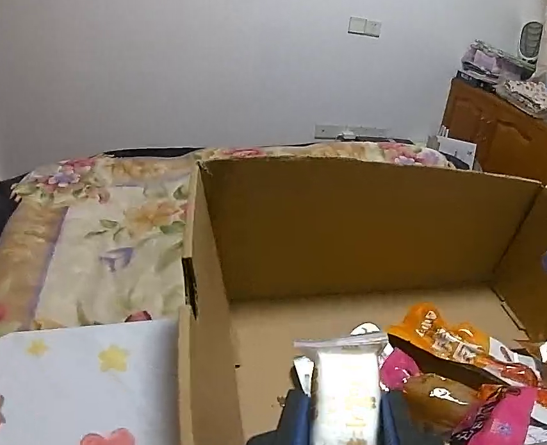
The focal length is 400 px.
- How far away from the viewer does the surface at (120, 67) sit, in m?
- Maybe 1.705 m.
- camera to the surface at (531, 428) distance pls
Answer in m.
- I'd estimate 0.196 m.
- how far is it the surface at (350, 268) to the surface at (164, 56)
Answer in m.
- They're about 1.749 m apart.
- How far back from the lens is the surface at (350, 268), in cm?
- The depth is 32.5 cm.
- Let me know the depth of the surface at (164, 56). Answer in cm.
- Roughly 173.0 cm.
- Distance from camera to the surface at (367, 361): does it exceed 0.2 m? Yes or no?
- No.
